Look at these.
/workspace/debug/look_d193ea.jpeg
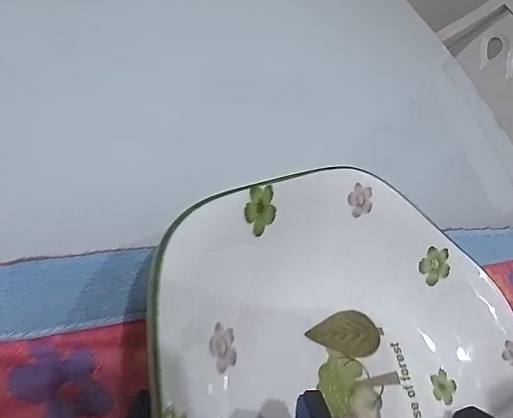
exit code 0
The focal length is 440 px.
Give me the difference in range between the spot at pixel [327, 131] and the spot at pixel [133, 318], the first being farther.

around 5.1 inches

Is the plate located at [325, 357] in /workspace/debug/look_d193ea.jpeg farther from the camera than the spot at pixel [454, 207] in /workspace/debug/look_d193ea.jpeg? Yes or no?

no

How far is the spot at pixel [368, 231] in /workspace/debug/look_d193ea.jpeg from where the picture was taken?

around 7.3 inches

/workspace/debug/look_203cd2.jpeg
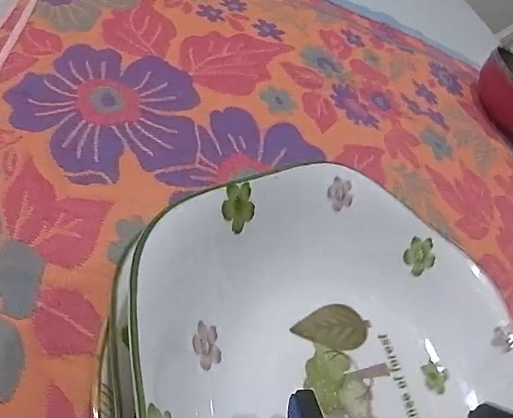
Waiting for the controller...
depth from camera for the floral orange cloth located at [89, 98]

around 9.2 inches

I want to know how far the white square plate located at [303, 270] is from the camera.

around 6.6 inches

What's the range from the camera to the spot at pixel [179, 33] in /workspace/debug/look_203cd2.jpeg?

around 12.0 inches

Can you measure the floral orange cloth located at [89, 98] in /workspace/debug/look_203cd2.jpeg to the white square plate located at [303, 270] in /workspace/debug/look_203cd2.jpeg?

around 6.2 inches

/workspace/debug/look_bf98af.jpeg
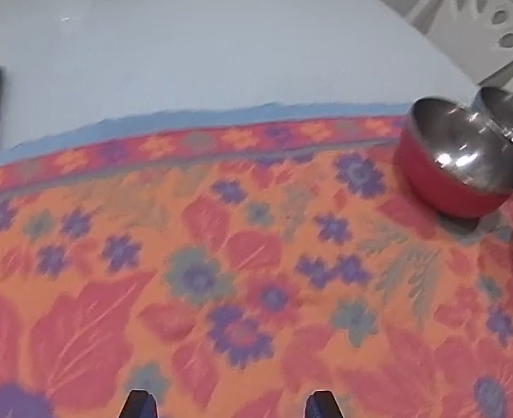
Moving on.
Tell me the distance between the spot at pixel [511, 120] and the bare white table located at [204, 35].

around 15.5 inches

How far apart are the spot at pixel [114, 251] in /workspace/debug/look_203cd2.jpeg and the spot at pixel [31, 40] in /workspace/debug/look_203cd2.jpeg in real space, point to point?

around 6.7 inches

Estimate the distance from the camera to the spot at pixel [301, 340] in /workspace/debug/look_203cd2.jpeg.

around 6.1 inches

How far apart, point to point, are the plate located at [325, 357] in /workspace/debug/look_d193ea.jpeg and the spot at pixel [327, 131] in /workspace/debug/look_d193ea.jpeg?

around 5.7 inches

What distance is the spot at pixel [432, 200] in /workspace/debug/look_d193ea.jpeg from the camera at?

around 11.0 inches

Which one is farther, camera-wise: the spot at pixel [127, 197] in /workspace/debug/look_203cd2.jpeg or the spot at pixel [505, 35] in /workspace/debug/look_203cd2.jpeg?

the spot at pixel [505, 35] in /workspace/debug/look_203cd2.jpeg

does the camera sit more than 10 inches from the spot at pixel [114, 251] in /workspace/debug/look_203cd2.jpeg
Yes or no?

no

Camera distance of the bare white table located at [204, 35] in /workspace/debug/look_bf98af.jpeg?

around 21.5 inches

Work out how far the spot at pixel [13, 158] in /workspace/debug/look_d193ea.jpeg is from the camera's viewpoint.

around 5.7 inches

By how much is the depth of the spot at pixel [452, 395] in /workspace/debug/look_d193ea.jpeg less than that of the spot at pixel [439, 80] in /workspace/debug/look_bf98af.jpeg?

16.4 inches

